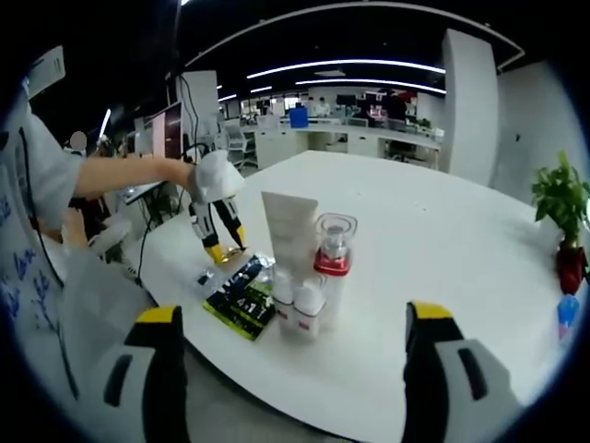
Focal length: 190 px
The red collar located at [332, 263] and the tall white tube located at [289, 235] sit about 5 cm from each other.
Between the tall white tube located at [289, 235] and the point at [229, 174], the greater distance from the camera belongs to the point at [229, 174].
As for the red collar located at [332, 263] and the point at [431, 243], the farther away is the point at [431, 243].
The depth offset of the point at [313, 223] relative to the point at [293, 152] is -259 cm.
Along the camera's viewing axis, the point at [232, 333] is 24 cm out.
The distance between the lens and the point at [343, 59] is 332 cm.
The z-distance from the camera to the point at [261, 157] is 309 cm.
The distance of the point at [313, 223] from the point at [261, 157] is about 315 cm.
